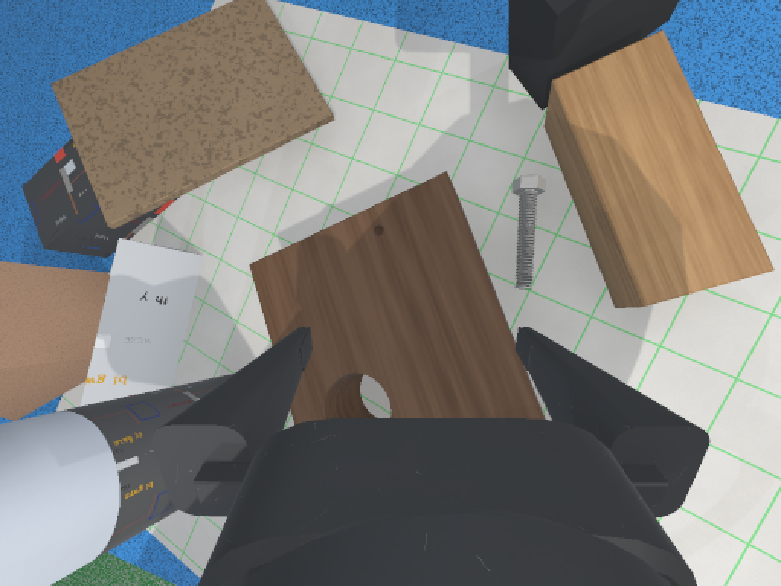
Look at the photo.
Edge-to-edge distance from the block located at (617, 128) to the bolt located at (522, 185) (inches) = 0.4
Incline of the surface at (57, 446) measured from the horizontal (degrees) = 89
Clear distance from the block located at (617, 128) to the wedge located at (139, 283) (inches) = 10.0
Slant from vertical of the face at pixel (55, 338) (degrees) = 0
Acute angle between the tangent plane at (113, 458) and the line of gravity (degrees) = 1
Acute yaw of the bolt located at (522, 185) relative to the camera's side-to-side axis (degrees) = 86
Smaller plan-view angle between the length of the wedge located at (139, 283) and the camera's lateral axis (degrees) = 75
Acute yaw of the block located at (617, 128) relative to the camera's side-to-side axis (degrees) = 73
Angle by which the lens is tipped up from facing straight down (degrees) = 18
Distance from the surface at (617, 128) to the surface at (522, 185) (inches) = 2.0
